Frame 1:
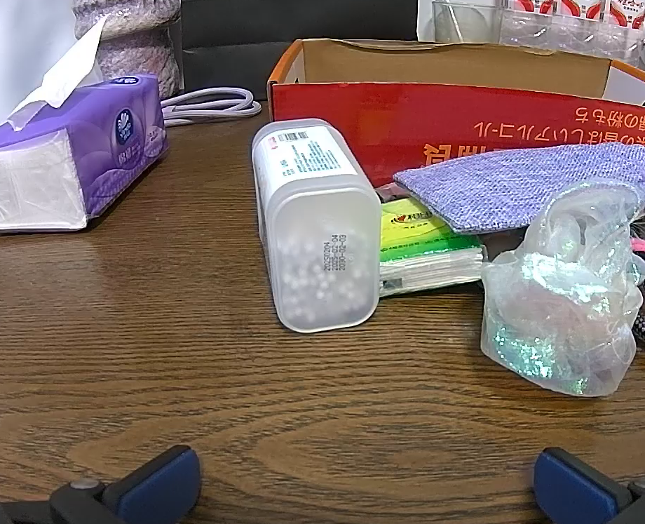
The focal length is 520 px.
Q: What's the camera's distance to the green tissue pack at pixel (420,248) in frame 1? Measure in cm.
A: 22.1 cm.
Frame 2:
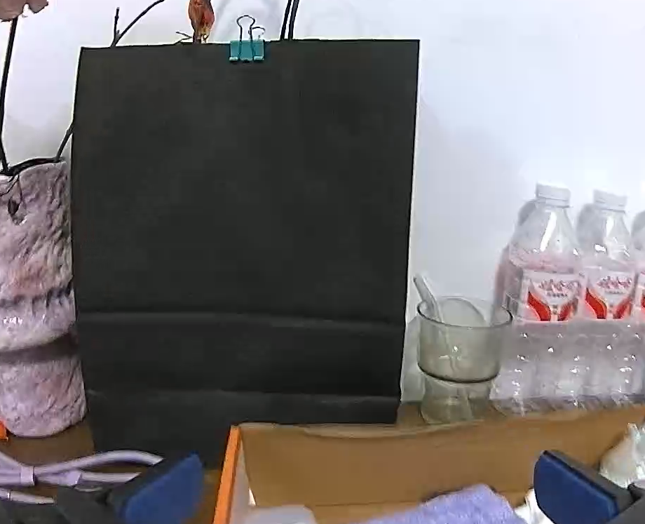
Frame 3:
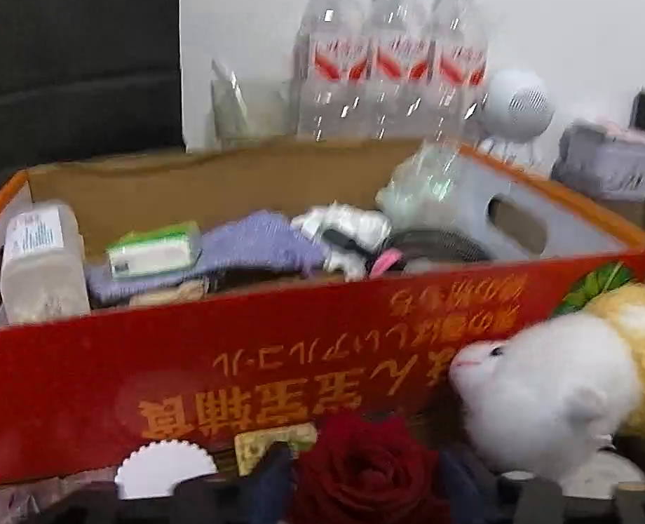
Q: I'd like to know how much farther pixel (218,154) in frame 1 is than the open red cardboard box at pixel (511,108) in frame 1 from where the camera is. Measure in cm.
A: 12.0 cm.
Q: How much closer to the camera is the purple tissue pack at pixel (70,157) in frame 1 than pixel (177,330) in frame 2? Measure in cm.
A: 10.1 cm.
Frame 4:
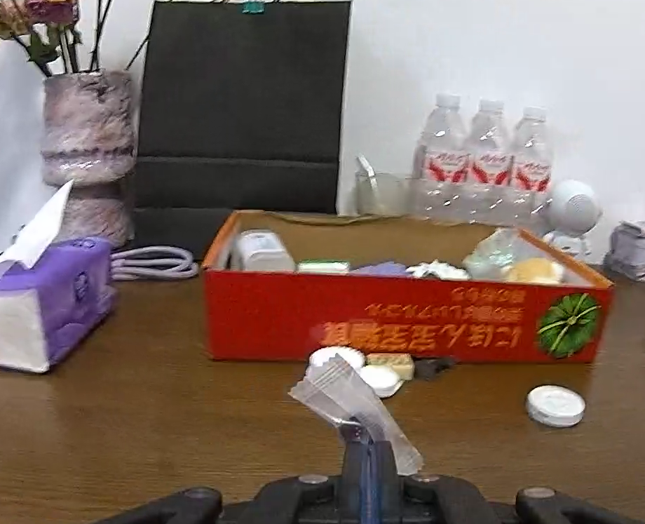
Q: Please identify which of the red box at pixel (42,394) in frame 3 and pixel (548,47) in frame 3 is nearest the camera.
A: The red box at pixel (42,394) in frame 3.
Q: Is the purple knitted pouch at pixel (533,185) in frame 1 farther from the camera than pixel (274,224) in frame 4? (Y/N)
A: N.
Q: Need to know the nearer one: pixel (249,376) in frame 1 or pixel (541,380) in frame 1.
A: Pixel (541,380) in frame 1.
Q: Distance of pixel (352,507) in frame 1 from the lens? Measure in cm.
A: 14.1 cm.
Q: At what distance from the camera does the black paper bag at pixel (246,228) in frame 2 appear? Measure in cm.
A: 36.8 cm.
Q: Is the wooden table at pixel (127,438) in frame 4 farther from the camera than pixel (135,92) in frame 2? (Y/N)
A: N.
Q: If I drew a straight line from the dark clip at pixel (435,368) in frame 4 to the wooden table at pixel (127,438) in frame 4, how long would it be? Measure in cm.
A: 22.4 cm.
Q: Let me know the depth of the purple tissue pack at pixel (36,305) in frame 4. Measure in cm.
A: 33.1 cm.
